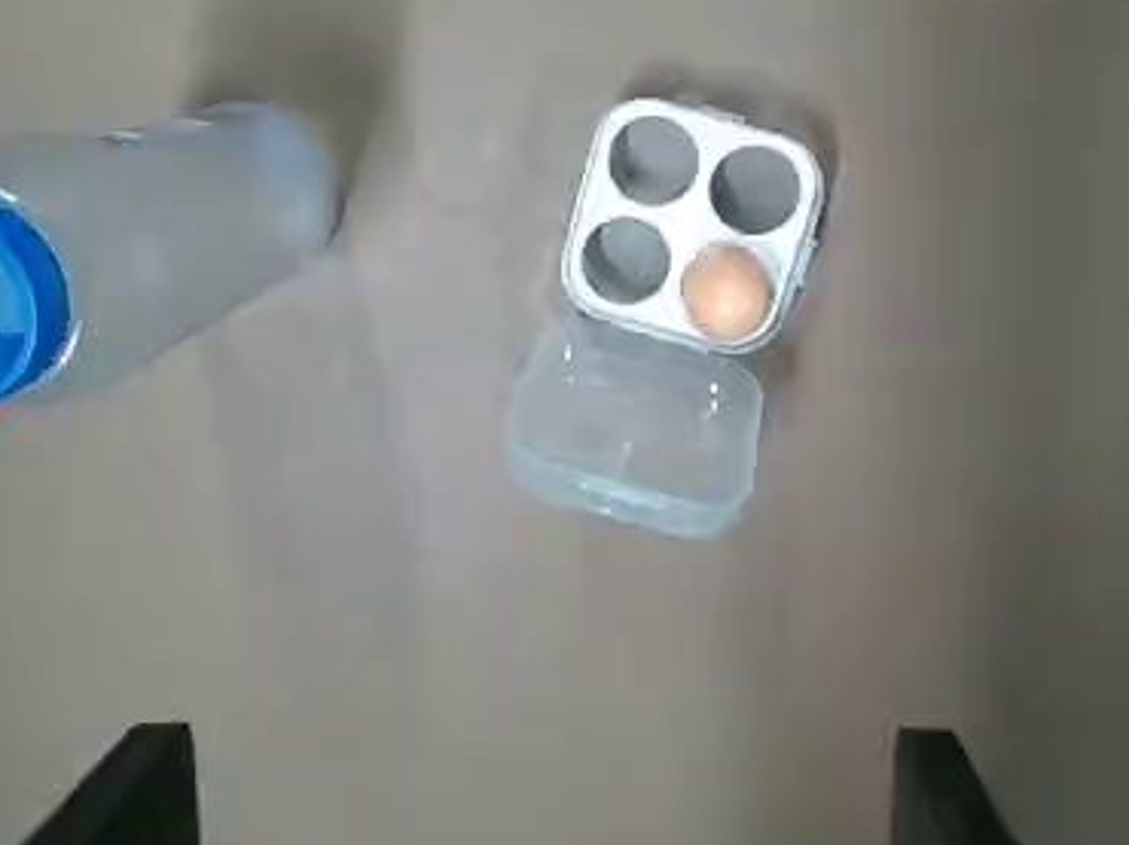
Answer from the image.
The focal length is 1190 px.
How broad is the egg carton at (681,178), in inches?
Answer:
I'd put it at 4.3 in.
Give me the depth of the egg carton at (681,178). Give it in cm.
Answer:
Close to 53.5 cm.
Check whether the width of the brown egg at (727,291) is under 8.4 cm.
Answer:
yes
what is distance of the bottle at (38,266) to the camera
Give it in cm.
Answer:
Roughly 34.4 cm from the viewpoint.
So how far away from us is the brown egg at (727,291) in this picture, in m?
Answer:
About 0.514 m from the camera.
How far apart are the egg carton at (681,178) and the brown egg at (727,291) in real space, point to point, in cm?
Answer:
Approximately 5.9 cm.
